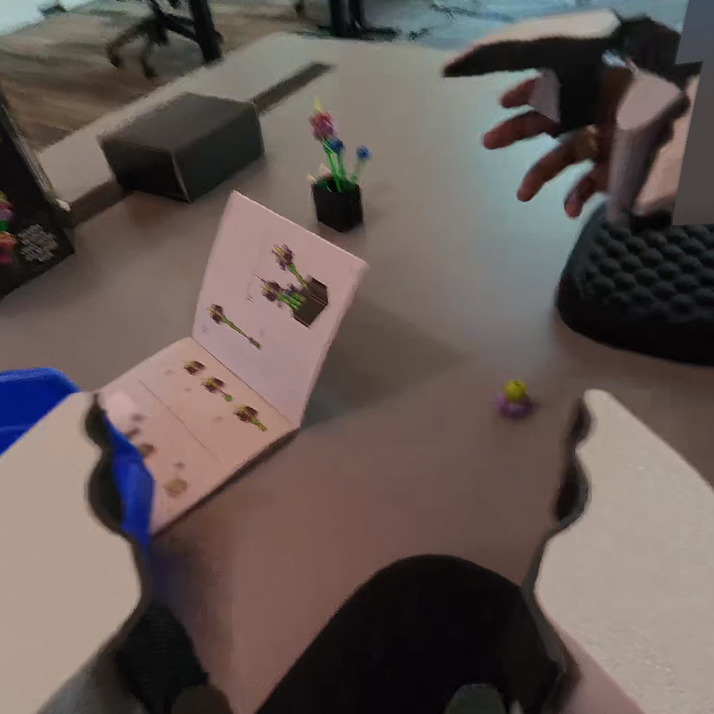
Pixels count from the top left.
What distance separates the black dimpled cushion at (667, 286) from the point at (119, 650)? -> The estimated distance from the point at (119, 650) to the black dimpled cushion at (667, 286) is 14.6 in.
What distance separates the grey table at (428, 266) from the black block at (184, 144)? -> The estimated distance from the black block at (184, 144) to the grey table at (428, 266) is 10.2 in.
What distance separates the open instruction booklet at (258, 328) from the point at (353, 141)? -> The estimated distance from the point at (353, 141) to the open instruction booklet at (258, 328) is 13.6 in.
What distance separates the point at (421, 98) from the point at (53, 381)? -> The estimated distance from the point at (53, 381) to the point at (421, 98) is 23.1 in.
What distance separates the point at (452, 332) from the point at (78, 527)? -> The estimated distance from the point at (78, 527) to the point at (452, 332) is 12.1 in.
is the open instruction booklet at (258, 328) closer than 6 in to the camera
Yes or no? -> No
